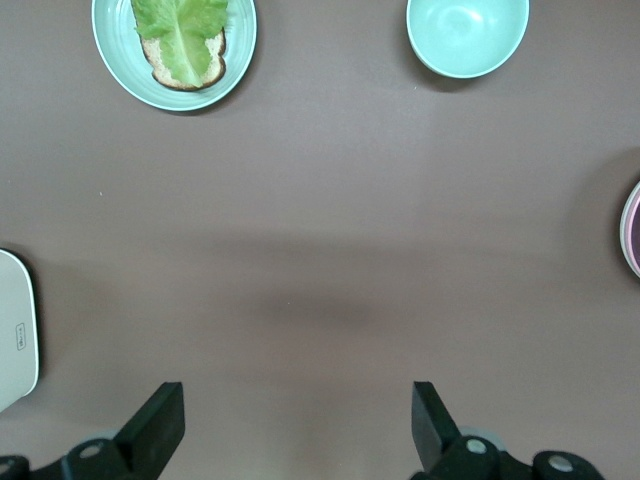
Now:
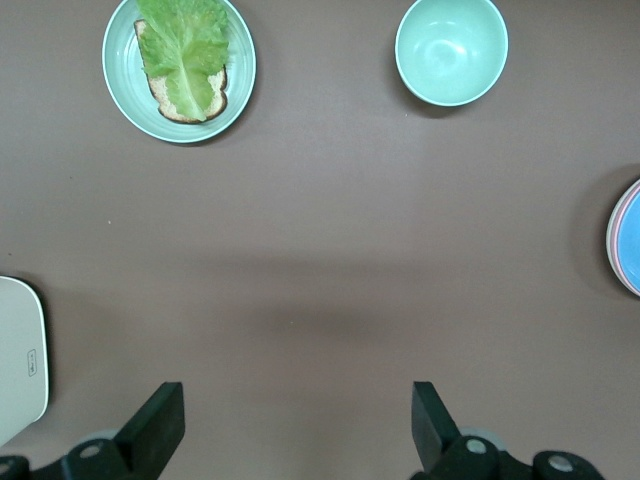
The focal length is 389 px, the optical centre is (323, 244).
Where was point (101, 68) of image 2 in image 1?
[91, 27]
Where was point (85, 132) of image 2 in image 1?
[75, 97]
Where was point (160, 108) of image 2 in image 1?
[154, 73]
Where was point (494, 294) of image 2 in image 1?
[499, 280]
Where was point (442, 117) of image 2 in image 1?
[453, 91]
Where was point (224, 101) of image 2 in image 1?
[222, 67]
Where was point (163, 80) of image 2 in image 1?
[157, 42]
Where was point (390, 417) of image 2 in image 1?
[387, 402]
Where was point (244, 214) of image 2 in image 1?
[241, 189]
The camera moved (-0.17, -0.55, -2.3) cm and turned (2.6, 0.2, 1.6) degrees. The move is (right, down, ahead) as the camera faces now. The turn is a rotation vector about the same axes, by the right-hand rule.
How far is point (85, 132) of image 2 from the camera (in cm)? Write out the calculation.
In image 1: (75, 97)
Lens distortion: small
Without the rotation = (75, 97) rotated by (-2.6, -0.2, -1.6) degrees = (73, 123)
Parallax in x = 73 − 85 = -12 px
Pixels from centre = 73 − 323 = -250 px
Depth = (focal length × move right − pixels from centre × move ahead) ÷ parallax = (389 × (-0.17) − (-250) × (-2.3)) ÷ (-12) = (-66.13 − 575) ÷ (-12) = -641.13 ÷ (-12) = 53.4 cm
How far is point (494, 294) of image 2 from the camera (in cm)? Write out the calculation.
In image 1: (499, 280)
Lens distortion: small
Without the rotation = (499, 280) rotated by (-2.6, -0.2, -1.6) degrees = (499, 293)
Parallax in x = 499 − 494 = 5 px, too small to triangulate
Estimated depth ≈ 55.8 cm
